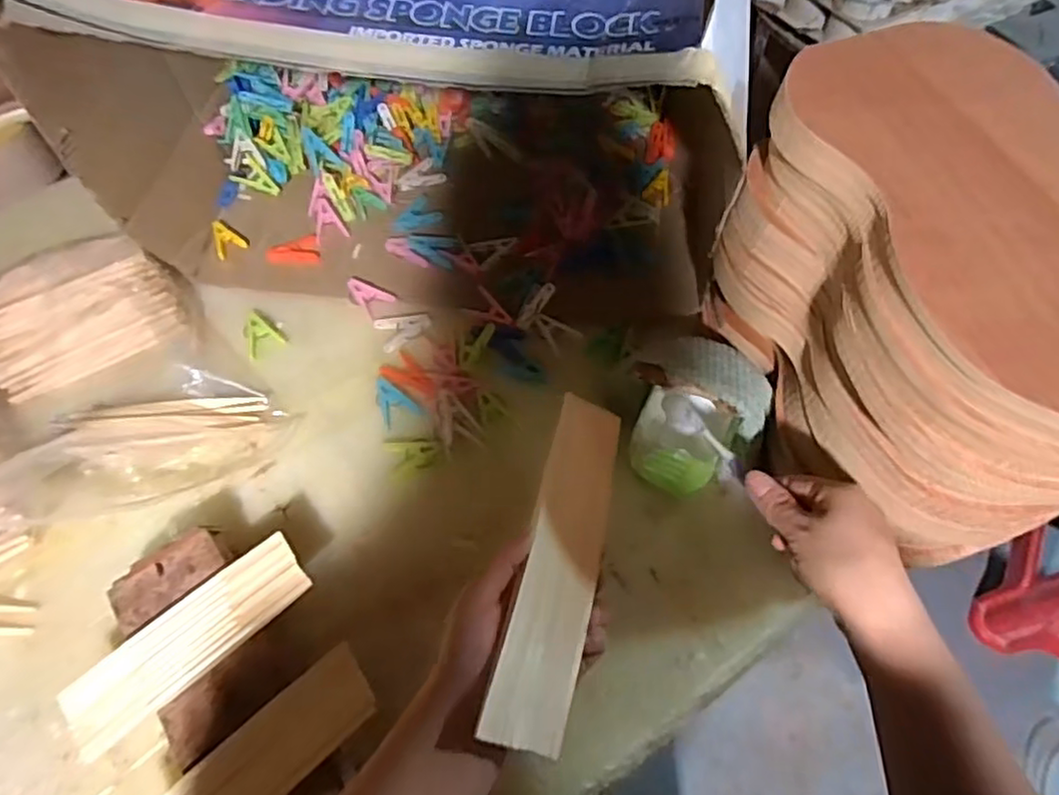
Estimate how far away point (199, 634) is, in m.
0.481
